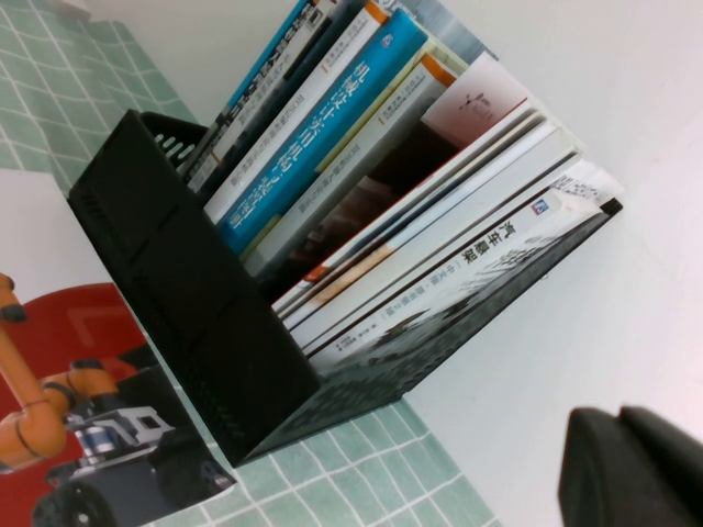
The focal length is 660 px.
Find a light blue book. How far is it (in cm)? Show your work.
Pixel: (289, 175)
Opposite edges: (305, 120), (334, 145)
Apparent span = √((334 - 305)² + (145 - 120)²) = 38 px
Real span ≈ 2.6 cm
Depth = focal length × real span / apparent span = 660 × 2.6 / 38 = 45.2 cm
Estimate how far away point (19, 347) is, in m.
0.41
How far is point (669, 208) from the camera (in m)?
0.52
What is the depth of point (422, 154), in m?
0.46
